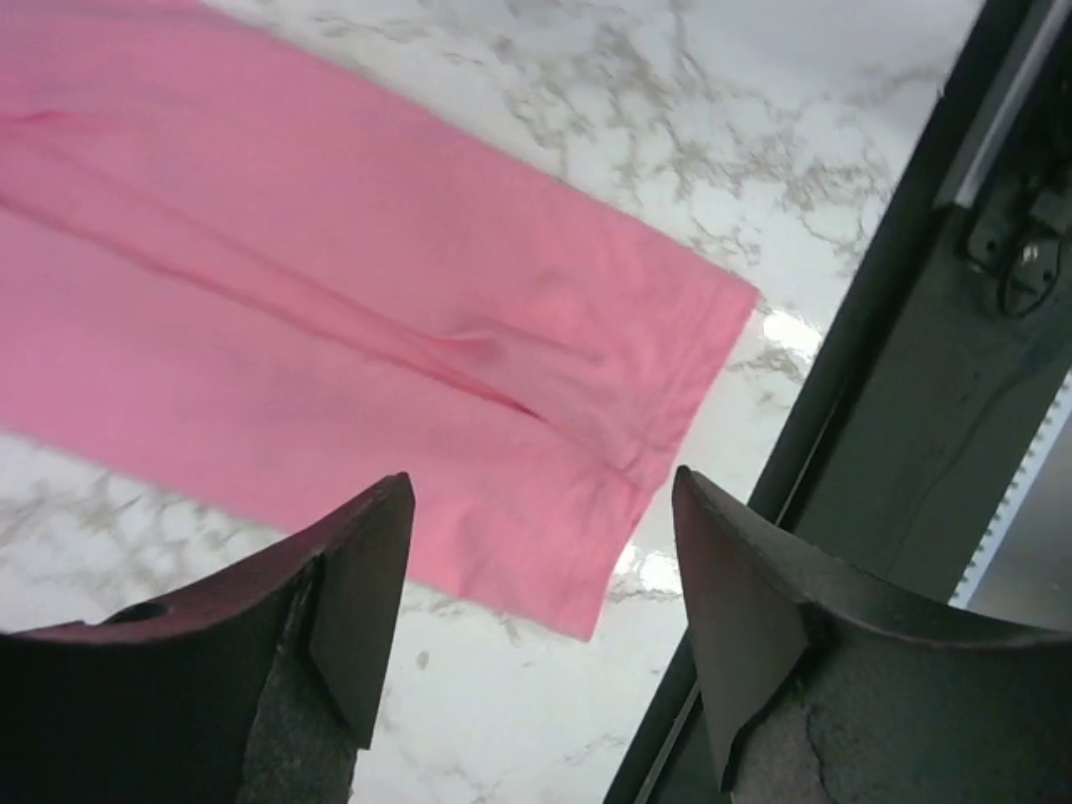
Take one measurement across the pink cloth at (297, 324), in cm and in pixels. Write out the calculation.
True size ≈ 23.5 cm
Endpoints: (216, 503), (401, 101)
Size in the image = √((401 - 216)² + (503 - 101)²) = 443 px
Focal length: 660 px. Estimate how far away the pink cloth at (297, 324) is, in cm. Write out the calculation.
Distance = focal length × true size / size in the image = 660 × 23.5 / 443 = 35.0 cm
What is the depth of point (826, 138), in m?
0.36
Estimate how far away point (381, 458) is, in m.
0.36
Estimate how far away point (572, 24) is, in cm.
33.8
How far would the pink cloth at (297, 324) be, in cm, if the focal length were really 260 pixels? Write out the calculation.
Distance = focal length × true size / size in the image = 260 × 23.5 / 443 = 13.8 cm
